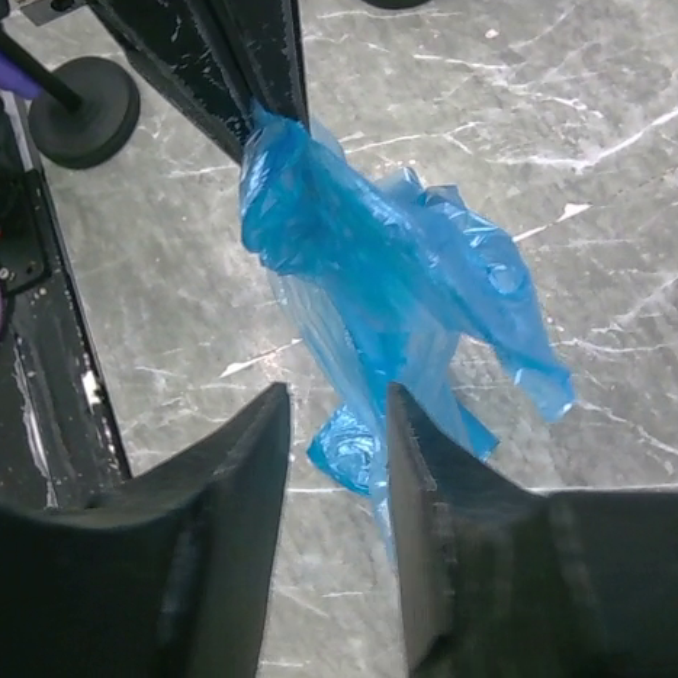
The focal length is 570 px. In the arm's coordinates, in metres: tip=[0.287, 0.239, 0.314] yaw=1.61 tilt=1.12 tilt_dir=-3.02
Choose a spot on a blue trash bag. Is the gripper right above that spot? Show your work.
Blue trash bag: pixel (385, 270)
Going straight down, the gripper lands at: (424, 442)
Gap right in the image: about 0.014 m (as if seen from straight overhead; perspective puts the point's pixel left of the landing spot)
Gap up in the image: about 0.032 m
Image right, in the arm's axes = (cos(yaw), sin(yaw)) = (cos(1.61), sin(1.61)) = (-0.039, 0.999)
Image up, in the arm's axes = (-sin(yaw), cos(yaw)) = (-0.999, -0.039)
Move = gap right * image right + gap up * image up = 0.014 * (-0.039, 0.999) + 0.032 * (-0.999, -0.039) = (-0.033, 0.013) m
Target = tip + move = (0.287, 0.239) + (-0.033, 0.013) = (0.254, 0.252) m
Length of the move = sqrt((-0.033)^2 + 0.013^2) = 0.035 m
Lined up (within 0.02 m)? 0.035 >= 0.02, so no
